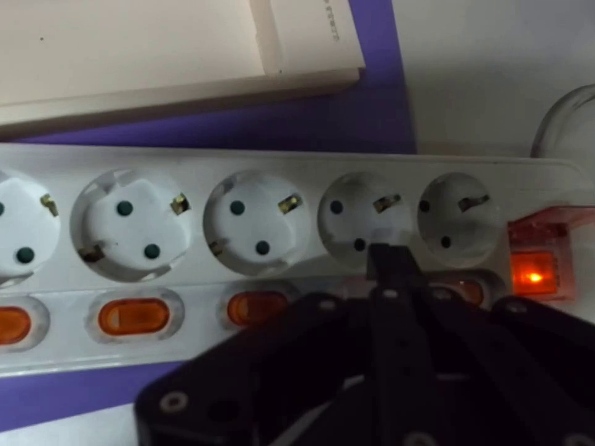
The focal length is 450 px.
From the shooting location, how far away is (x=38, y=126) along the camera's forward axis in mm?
170

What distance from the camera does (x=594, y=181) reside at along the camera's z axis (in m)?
0.261

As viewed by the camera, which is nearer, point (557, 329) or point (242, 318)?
point (557, 329)

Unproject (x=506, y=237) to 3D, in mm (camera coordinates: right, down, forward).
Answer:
(89, 6, 192)

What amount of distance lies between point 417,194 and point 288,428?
10.8cm

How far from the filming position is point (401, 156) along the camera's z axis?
181mm

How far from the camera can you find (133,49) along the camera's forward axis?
0.647 feet

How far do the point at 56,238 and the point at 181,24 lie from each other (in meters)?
0.111

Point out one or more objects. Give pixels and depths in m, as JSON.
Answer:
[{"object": "white power strip", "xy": [66, 272], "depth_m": 0.148}, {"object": "red switch", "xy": [535, 275], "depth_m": 0.198}]

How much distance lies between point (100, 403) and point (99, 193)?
84mm

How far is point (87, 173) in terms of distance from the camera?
0.152 m

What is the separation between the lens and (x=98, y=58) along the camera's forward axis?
193 millimetres

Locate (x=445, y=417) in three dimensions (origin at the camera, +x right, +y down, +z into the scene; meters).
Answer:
(0.024, 0.032, 0.074)

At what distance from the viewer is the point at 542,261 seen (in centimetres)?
19.9

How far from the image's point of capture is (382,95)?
229mm

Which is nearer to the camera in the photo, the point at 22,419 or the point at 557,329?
the point at 557,329

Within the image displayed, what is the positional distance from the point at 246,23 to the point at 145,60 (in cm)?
4.9

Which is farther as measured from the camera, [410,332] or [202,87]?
[202,87]
